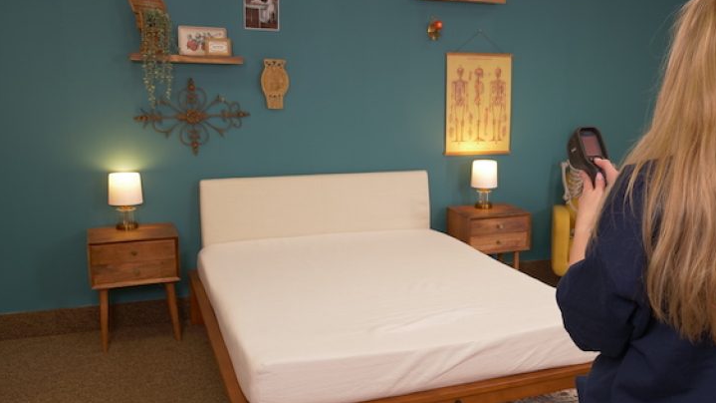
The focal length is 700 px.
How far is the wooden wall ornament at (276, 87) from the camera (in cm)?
410.9
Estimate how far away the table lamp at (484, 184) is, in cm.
450.0
